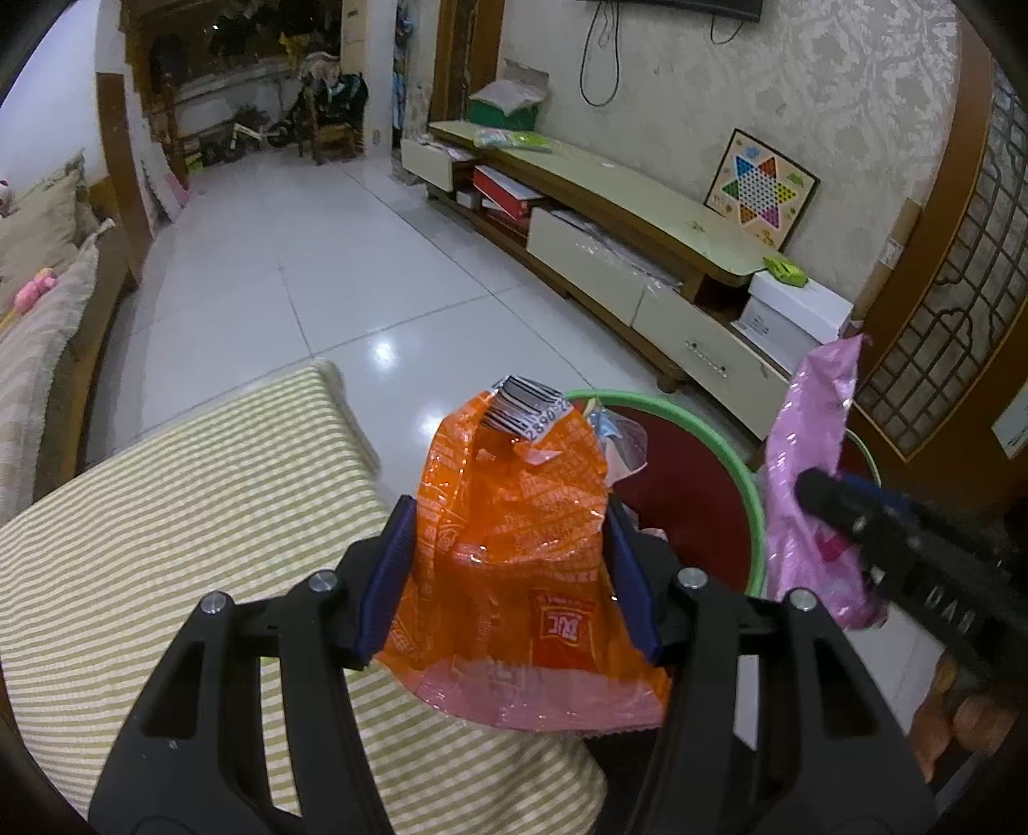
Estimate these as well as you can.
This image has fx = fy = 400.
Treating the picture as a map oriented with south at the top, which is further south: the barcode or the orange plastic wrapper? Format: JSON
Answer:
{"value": "the barcode"}
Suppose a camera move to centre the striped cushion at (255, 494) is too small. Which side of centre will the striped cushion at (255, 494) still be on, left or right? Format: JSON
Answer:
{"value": "left"}
